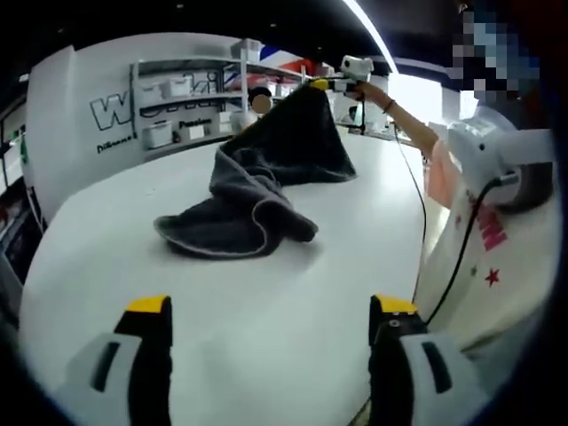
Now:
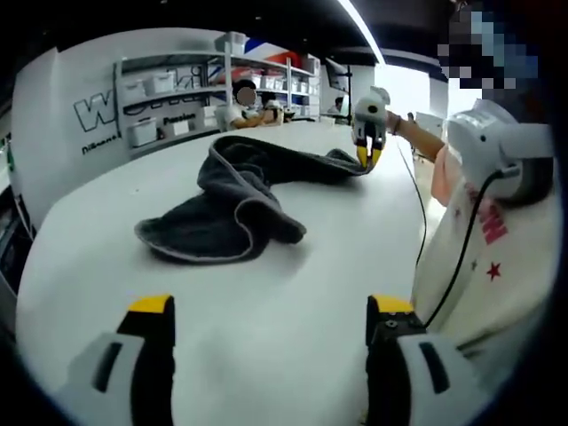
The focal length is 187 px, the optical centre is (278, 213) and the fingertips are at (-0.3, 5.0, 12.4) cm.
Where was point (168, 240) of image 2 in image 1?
[185, 235]
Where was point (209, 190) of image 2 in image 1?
[225, 191]
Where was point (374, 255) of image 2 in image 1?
[381, 255]
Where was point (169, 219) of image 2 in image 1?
[187, 216]
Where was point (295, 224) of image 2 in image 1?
[308, 223]
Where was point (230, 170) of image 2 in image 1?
[243, 173]
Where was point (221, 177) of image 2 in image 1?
[235, 179]
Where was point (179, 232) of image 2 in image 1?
[196, 229]
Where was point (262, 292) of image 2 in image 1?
[273, 285]
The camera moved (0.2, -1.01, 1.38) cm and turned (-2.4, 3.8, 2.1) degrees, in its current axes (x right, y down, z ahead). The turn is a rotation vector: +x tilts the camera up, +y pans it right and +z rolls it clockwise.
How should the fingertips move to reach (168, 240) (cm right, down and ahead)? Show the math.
Match in image 1: (185, 235)
Lens distortion: too large to triangulate
Estimated depth ≈ 22.5 cm
Right of the camera ≈ -15.3 cm
Down from the camera ≈ 3.8 cm
From the fingertips = (right, down, depth) - fingertips = (-15.3, 3.8, 22.5) - (-0.3, 5.0, 12.4) = (-15.0, -1.2, 10.1) cm
Between the fingers? no
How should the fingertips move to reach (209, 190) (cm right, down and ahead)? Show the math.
Match in image 1: (225, 191)
Lens distortion: small
Corrected for the turn = (225, 191) rotated by (2.4, -3.8, -2.1) degrees = (210, 185)
Parallax in y = 185 - 190 = -5 px, too small to triangulate
Estimated depth ≈ 29.2 cm
Right of the camera ≈ -11.4 cm
Down from the camera ≈ -3.7 cm
From the fingertips = (right, down, depth) - fingertips = (-11.4, -3.7, 29.2) - (-0.3, 5.0, 12.4) = (-11.1, -8.7, 16.8) cm
Between the fingers? no
